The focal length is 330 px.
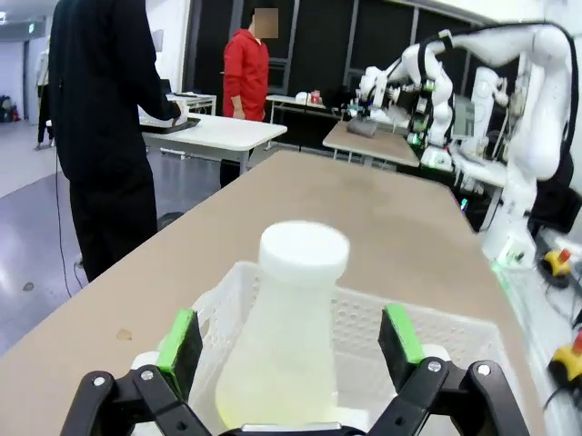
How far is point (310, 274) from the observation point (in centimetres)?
16.7

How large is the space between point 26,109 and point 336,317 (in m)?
7.169

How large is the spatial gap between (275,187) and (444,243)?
404 millimetres

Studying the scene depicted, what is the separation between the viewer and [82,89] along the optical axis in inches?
31.48

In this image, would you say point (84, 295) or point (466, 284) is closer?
point (84, 295)

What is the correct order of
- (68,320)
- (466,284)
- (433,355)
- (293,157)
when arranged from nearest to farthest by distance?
(433,355) < (68,320) < (466,284) < (293,157)

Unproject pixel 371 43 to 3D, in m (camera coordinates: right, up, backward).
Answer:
(1.182, 2.606, -4.147)

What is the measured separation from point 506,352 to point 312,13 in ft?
16.388

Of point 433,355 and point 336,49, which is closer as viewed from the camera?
point 433,355

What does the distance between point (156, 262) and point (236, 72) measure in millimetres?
2066

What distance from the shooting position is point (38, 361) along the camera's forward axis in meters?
0.240

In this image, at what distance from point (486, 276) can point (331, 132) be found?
74.45 inches

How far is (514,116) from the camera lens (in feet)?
12.624

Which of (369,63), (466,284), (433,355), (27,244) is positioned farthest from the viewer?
(369,63)

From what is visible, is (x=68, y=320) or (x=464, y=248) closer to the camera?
(x=68, y=320)

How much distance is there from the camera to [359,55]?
13.974 feet

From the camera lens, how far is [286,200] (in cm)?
70.8

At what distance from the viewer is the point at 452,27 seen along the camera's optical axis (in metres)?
3.746

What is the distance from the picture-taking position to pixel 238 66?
7.024 ft

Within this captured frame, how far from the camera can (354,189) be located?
2.794 ft

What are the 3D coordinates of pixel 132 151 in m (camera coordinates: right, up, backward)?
(-0.530, 0.246, -1.009)

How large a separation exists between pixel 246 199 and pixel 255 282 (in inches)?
14.44

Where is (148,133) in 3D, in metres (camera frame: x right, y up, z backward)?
(-0.554, 0.359, -1.184)
